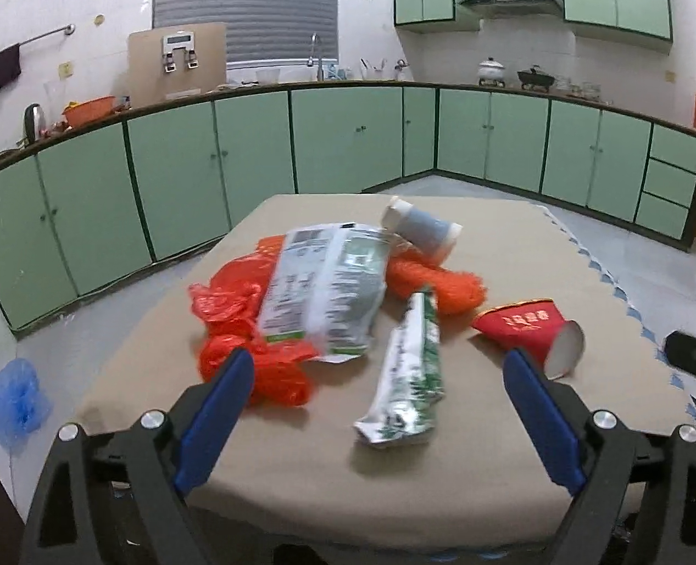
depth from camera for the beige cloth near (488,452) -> 19.8 centimetres.
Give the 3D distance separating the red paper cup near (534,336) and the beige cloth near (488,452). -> 9.7 centimetres.
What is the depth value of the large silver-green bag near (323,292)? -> 27.9 centimetres.
